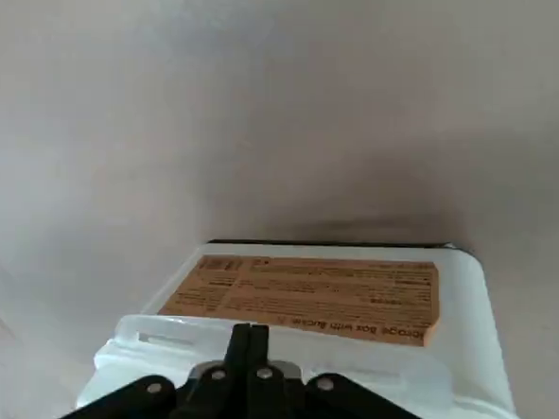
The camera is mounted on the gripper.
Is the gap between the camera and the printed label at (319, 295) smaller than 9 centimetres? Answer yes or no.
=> no
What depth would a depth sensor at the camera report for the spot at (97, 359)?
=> 19.6 centimetres
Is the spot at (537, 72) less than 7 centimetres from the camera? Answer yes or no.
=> no
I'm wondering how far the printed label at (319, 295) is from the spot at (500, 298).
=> 12.2 centimetres
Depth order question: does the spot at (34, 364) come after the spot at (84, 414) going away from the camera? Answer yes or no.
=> yes
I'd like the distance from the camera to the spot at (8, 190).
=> 34.6 centimetres
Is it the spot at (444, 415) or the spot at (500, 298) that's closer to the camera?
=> the spot at (444, 415)
